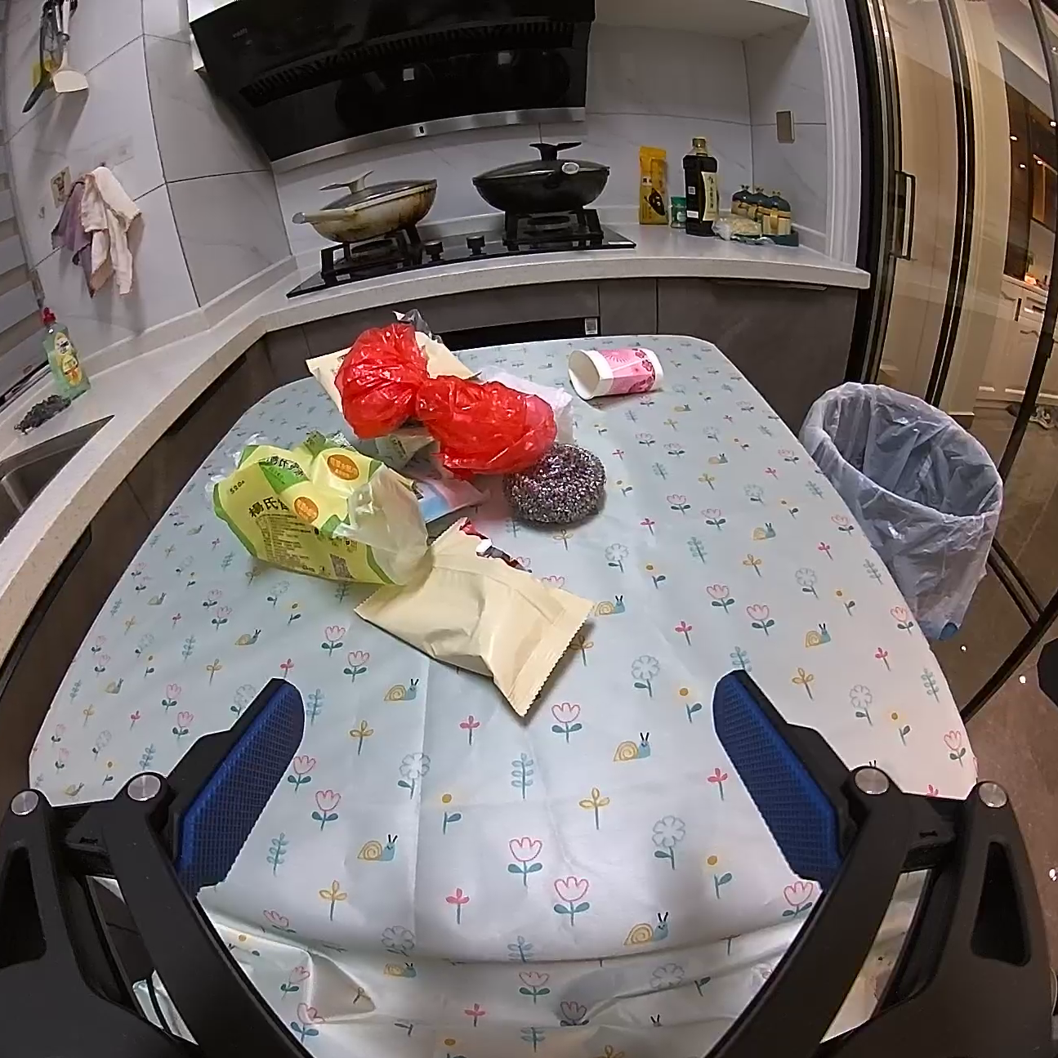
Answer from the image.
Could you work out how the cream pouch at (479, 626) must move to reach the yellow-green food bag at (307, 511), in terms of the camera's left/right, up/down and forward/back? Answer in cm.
left: 10.4; up: 6.3; forward: 1.8

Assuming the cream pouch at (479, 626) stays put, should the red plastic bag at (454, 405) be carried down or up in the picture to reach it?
down

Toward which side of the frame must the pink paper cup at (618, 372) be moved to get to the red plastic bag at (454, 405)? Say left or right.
left

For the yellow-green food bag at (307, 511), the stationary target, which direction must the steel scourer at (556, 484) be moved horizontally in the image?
left

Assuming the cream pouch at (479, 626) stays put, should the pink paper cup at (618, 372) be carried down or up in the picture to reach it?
down

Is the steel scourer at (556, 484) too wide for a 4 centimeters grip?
Yes

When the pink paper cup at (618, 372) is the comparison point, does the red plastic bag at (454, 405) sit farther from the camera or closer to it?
closer

